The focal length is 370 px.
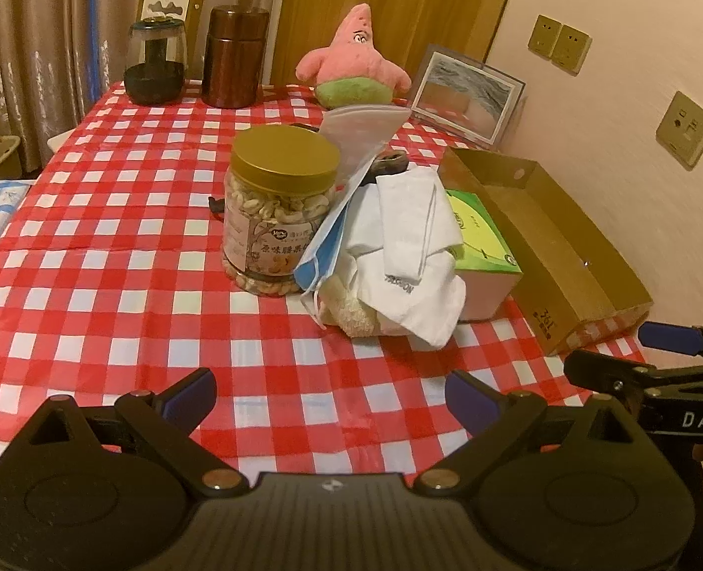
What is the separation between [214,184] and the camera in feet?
1.492

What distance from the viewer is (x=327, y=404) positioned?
0.960 feet

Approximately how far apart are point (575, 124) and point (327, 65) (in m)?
0.478

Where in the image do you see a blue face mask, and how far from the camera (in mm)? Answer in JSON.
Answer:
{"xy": [326, 245], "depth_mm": 290}

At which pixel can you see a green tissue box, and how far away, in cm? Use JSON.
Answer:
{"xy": [481, 250], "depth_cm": 33.4}

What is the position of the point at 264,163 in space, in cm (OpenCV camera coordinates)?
(-6.6, -9.4, 27.1)

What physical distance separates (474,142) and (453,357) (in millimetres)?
547

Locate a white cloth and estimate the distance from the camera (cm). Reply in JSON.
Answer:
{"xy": [411, 245], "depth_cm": 30.2}

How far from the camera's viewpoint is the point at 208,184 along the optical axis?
45.1cm

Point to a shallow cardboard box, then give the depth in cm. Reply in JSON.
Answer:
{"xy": [561, 245], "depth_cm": 54.3}

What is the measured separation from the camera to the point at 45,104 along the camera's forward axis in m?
1.192

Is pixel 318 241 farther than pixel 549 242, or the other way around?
pixel 549 242

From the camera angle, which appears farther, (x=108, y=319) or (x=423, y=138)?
(x=423, y=138)

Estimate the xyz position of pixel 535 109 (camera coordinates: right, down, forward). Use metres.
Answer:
(0.386, -0.361, 0.643)

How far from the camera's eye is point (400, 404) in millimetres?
305

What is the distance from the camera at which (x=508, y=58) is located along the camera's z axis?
69.1 cm

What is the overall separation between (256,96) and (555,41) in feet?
2.027

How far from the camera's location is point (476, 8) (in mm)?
658

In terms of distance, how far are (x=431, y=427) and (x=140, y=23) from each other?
76.4cm

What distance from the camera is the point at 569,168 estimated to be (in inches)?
22.64

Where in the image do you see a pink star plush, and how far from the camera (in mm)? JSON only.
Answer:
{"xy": [353, 61], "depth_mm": 605}

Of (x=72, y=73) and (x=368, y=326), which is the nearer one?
(x=368, y=326)
